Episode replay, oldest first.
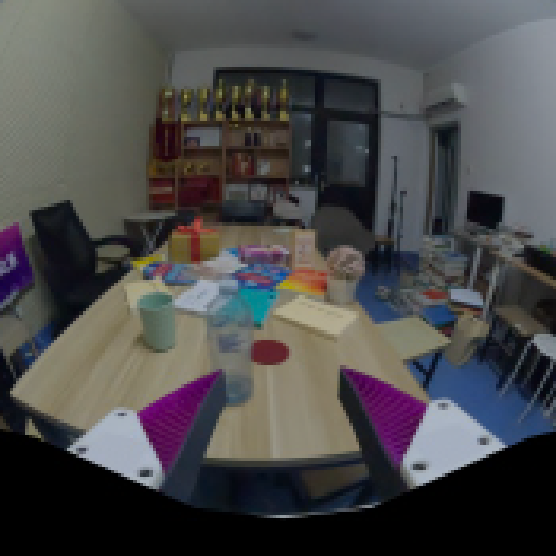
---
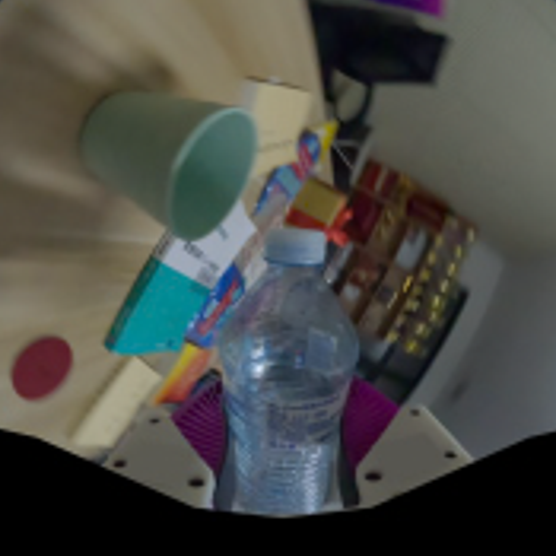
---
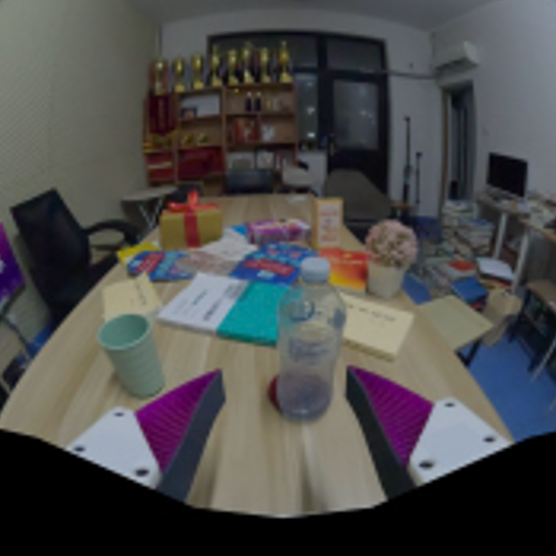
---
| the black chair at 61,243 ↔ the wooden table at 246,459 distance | 166 cm |
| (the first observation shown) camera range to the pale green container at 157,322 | 52 cm |
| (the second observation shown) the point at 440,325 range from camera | 299 cm |
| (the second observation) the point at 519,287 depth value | 230 cm |
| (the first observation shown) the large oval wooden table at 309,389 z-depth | 48 cm |
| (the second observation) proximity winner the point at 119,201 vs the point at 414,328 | the point at 119,201 |
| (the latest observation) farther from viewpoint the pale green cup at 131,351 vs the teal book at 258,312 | the teal book |
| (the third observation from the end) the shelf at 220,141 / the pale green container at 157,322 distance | 317 cm |
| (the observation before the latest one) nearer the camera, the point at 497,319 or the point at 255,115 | the point at 255,115 |
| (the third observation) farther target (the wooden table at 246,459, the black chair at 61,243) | the black chair |
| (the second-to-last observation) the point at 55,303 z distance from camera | 18 cm |
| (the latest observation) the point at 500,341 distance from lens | 142 cm |
